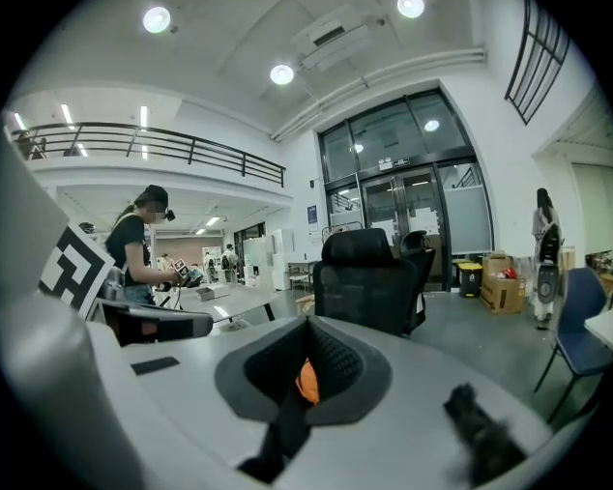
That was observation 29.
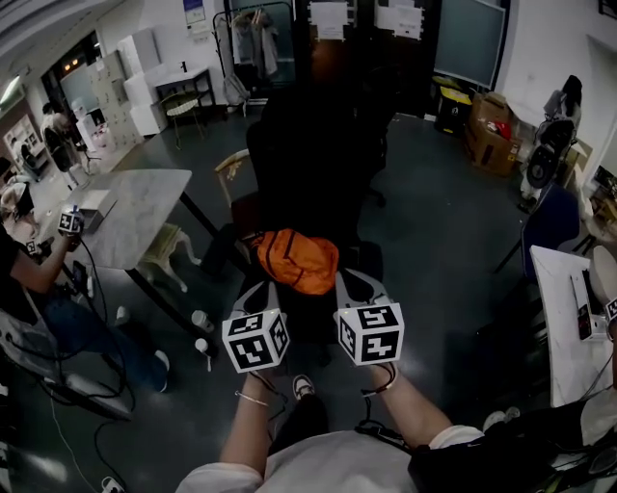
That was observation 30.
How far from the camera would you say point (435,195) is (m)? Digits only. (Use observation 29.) 2.20
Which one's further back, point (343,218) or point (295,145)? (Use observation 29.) point (295,145)
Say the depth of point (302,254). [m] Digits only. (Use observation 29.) 4.02
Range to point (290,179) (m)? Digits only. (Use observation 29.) 4.21
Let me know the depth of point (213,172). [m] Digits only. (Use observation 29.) 2.49
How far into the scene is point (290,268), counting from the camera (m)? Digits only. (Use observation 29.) 3.94
